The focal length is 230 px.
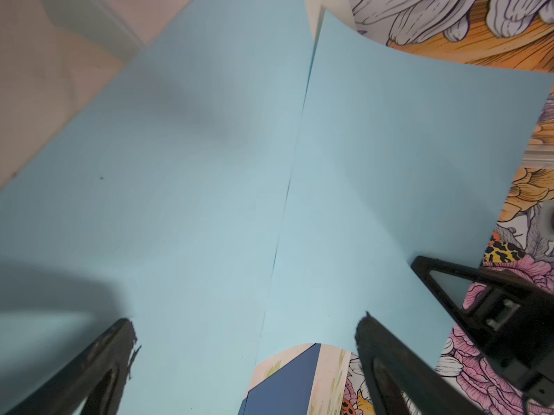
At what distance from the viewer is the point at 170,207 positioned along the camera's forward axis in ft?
0.357

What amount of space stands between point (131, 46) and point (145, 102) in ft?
0.063

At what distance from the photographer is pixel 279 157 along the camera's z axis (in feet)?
0.595

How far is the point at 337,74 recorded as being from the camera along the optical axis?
0.226 meters

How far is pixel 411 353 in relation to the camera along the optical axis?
0.079 m

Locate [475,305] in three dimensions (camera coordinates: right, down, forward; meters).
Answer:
(0.184, 0.086, 0.245)

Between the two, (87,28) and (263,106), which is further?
(263,106)

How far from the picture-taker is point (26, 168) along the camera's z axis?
6.2 cm

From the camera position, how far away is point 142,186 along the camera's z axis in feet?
0.312

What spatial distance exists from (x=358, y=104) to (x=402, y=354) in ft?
0.674

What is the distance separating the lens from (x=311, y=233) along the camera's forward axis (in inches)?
9.02

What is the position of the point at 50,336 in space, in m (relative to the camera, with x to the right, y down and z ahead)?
(-0.081, 0.043, 0.075)

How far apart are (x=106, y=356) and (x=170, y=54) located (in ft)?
0.371

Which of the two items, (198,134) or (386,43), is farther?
(386,43)

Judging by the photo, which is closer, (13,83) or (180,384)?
(13,83)

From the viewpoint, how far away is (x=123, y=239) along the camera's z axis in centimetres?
9.2

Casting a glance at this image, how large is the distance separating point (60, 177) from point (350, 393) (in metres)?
0.877
